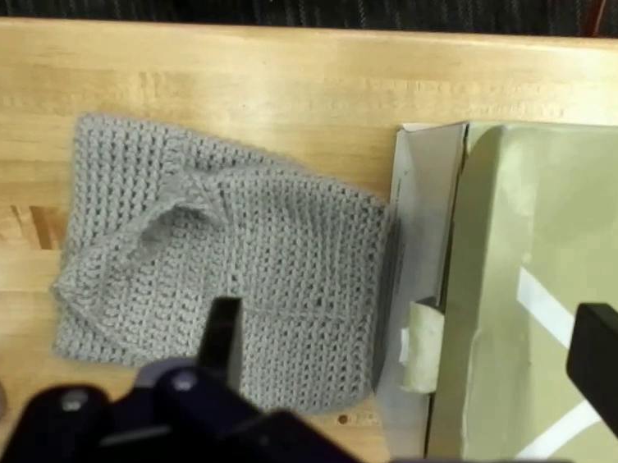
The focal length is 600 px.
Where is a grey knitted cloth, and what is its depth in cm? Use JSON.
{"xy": [204, 221], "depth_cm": 33.5}
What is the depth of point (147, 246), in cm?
31.7
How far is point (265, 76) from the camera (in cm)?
33.6
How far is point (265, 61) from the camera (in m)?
0.335
